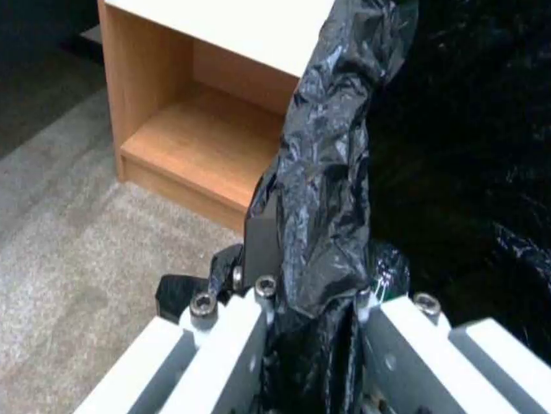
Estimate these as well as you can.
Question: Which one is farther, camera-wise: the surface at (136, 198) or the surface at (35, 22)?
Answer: surface at (136, 198)

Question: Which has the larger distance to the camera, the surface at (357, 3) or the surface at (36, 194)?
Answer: surface at (36, 194)

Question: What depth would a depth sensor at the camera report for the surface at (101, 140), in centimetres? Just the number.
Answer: 71.4

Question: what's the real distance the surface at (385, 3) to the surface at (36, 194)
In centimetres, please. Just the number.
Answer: 67.4

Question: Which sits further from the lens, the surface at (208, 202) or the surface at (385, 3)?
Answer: surface at (208, 202)

